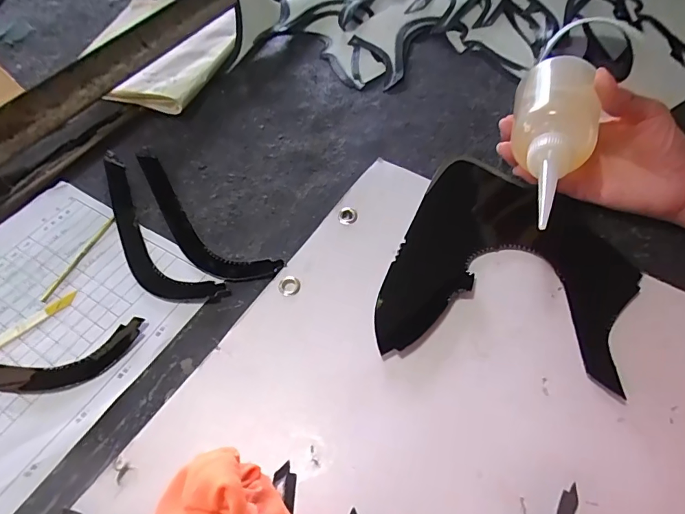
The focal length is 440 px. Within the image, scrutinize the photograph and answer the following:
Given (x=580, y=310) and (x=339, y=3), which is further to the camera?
(x=339, y=3)

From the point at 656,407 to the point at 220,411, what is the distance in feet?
0.904

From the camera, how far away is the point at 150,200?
1.312 ft

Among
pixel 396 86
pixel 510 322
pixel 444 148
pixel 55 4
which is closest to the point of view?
pixel 510 322

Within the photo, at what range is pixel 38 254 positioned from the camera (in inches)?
14.56

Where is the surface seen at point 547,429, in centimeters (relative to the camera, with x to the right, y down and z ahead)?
(12.6, 10.6, 27.2)

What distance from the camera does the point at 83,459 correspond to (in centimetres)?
27.5

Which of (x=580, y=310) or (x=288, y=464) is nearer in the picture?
(x=288, y=464)

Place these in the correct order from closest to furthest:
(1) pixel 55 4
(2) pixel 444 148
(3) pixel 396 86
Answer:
(2) pixel 444 148 < (3) pixel 396 86 < (1) pixel 55 4

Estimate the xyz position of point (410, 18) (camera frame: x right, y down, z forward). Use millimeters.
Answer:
(82, -288, 534)

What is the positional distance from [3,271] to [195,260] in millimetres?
162

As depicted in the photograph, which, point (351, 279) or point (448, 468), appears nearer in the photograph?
point (448, 468)

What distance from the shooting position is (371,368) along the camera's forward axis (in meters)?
0.296

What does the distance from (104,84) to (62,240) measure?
164mm

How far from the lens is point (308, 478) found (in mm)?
261

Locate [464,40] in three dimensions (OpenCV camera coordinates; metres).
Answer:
(0.138, -0.247, 0.501)

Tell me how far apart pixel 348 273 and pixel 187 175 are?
19.5 cm

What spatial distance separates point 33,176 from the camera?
43.5cm

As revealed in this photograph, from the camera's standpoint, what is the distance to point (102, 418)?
0.290 metres

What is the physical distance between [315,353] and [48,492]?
0.590ft

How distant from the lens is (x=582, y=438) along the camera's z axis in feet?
0.879

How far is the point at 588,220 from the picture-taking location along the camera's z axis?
0.355m
